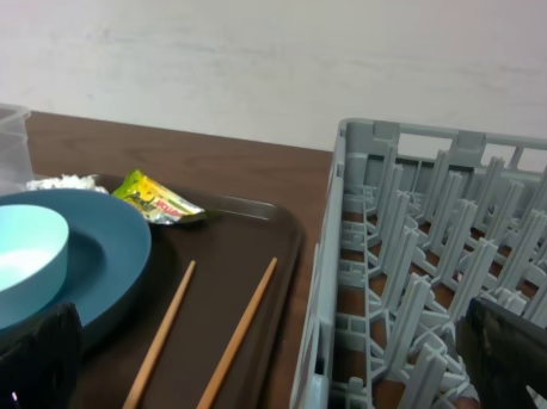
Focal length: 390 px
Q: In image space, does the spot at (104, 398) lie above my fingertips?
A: no
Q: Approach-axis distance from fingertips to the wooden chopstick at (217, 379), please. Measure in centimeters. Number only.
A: 11.3
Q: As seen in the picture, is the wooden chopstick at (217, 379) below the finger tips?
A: yes
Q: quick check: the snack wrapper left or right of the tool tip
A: left
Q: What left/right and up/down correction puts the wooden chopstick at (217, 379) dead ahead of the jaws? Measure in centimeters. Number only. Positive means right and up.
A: (-3.2, -15.2)
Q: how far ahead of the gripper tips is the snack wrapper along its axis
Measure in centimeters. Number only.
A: 30.3
